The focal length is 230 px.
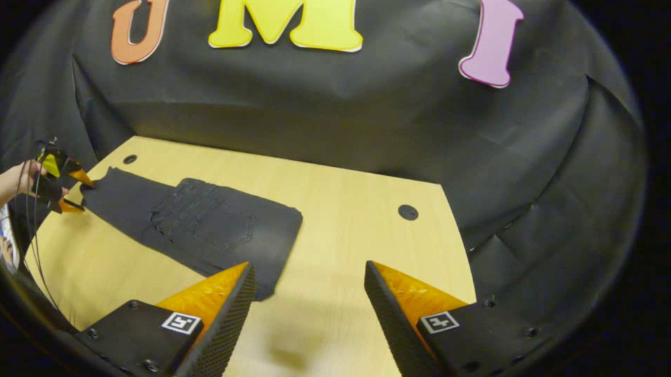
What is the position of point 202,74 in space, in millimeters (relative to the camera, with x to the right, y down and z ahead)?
(-340, -338, 437)

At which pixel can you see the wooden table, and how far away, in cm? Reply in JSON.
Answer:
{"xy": [351, 233], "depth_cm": 48.0}

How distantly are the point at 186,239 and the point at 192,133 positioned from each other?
0.427 m

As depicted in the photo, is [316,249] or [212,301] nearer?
[212,301]

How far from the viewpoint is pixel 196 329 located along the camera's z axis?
0.198 feet

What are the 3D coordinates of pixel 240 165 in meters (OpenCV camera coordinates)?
(-0.269, -0.071, 0.591)

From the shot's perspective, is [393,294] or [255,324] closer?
[393,294]

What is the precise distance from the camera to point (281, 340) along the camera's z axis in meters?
0.277

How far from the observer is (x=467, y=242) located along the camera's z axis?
0.812 metres

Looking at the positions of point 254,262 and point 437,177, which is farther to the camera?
point 437,177

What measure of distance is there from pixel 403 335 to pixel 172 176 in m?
0.658

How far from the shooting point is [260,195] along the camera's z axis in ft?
1.713

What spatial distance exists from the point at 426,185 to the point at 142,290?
77.7cm

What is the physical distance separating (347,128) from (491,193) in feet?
1.736

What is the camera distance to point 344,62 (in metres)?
0.408

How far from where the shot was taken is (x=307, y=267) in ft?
1.310

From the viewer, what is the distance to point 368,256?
44.0 cm

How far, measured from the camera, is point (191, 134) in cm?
59.0
